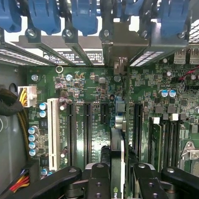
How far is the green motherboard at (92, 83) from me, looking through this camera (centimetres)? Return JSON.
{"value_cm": 19.9}
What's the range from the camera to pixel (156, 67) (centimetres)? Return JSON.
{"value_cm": 19.4}
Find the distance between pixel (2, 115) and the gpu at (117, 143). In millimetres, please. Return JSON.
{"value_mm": 106}
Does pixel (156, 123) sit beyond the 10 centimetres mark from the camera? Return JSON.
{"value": true}
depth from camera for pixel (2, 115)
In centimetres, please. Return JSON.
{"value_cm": 15.0}
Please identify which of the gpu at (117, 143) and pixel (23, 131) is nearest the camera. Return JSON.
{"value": "gpu at (117, 143)"}
